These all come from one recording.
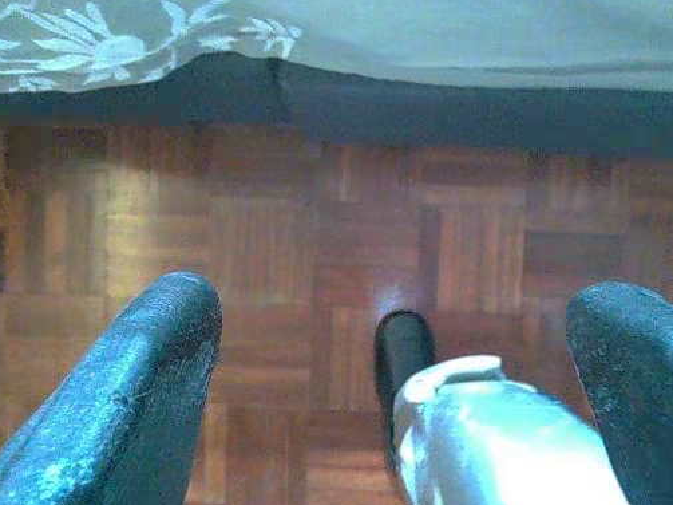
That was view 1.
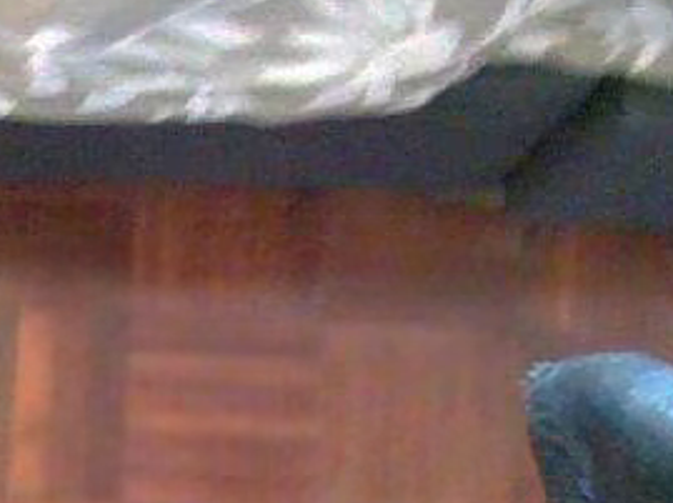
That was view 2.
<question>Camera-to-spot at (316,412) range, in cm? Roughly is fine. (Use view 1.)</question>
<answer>67 cm</answer>
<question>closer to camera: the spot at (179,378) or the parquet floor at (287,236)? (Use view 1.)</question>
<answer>the spot at (179,378)</answer>
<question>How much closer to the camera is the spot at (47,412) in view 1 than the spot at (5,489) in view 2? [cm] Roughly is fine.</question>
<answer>59 cm</answer>
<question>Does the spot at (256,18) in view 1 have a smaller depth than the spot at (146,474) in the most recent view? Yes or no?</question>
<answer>yes</answer>
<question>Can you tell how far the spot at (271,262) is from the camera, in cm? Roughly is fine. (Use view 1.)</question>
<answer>68 cm</answer>
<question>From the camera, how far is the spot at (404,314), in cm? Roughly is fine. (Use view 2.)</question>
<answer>72 cm</answer>
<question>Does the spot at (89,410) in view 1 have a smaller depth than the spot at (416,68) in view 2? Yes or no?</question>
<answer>yes</answer>
